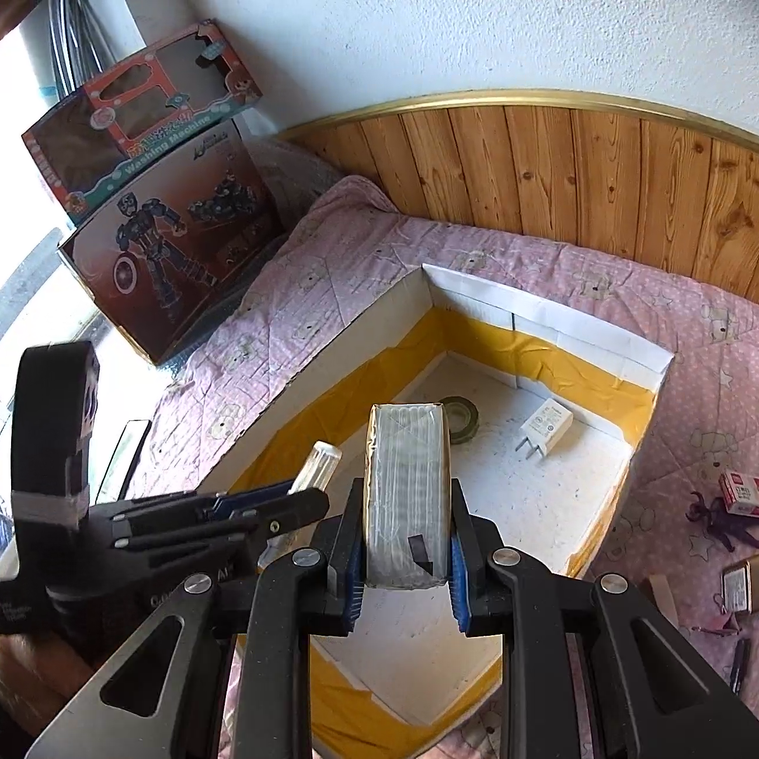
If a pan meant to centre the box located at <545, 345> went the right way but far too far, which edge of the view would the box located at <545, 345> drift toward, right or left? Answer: left
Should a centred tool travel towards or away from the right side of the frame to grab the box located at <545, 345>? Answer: towards
